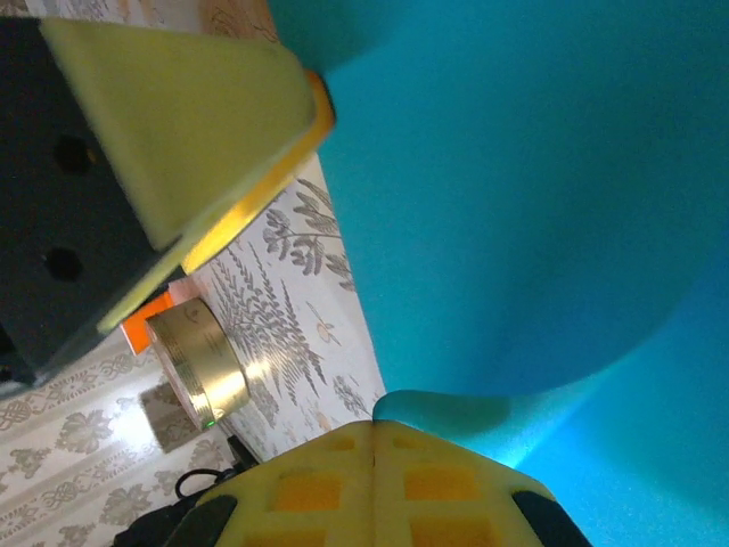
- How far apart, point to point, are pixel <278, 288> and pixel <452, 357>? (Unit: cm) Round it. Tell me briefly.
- Roughly 10 centimeters.
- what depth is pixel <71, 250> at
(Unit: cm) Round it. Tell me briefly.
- The camera is 7 centimeters from pixel <71, 250>.
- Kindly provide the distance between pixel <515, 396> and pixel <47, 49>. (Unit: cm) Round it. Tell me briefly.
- Around 10 centimeters, point to point.
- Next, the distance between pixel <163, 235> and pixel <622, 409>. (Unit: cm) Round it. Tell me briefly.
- Looks like 8 centimeters.
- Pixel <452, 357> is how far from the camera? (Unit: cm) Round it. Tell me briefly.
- Its depth is about 11 centimeters.
